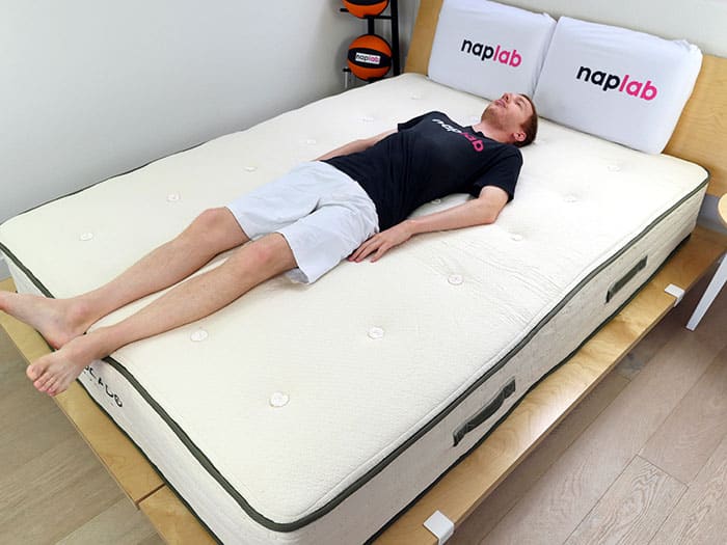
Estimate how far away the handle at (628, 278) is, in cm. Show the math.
Opposite edges: (605, 298), (647, 258)
Physical size: about 19.2 cm
Size in the image = sqrt((647 - 605)^2 + (298 - 258)^2) = 58 px
Focal length: about 630 px
Distance from the camera = focal length * physical size / size in the image = 630 * 19.2 / 58 = 208.6 cm
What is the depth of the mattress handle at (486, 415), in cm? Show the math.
Opposite edges: (453, 442), (515, 385)
Physical size: about 22.1 cm
Size in the image = sqrt((515 - 453)^2 + (442 - 385)^2) = 84 px
Distance from the camera = focal length * physical size / size in the image = 630 * 22.1 / 84 = 165.8 cm
